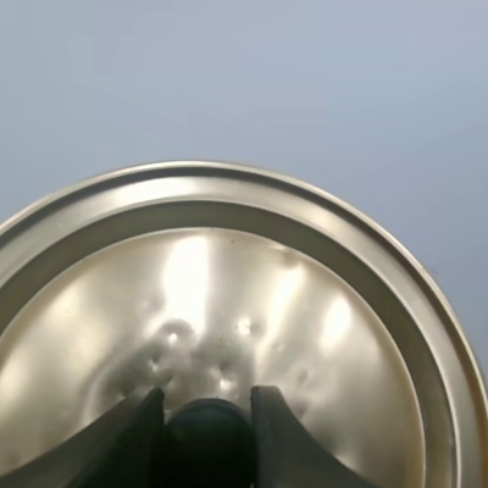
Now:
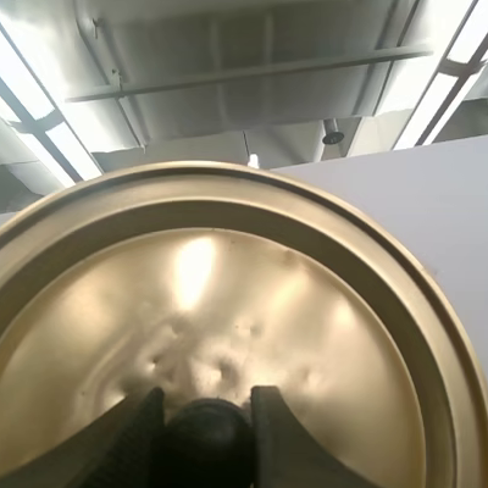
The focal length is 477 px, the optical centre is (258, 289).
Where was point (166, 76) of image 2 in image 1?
out of view
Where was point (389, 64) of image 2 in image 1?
out of view
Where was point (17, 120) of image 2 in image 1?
out of view
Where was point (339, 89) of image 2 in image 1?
out of view
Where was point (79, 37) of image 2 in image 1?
out of view
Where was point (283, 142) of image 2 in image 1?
out of view
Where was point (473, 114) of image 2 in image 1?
out of view
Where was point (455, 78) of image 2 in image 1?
out of view
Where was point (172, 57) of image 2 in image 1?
out of view
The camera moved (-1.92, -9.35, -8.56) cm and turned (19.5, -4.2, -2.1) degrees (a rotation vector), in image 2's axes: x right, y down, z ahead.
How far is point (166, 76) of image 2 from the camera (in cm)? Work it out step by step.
Same point in image 1: out of view, so can't triangulate
Depth by eye ≈ 116.5 cm
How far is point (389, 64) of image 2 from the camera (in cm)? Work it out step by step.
Same point in image 1: out of view, so can't triangulate
Depth by eye ≈ 122.7 cm
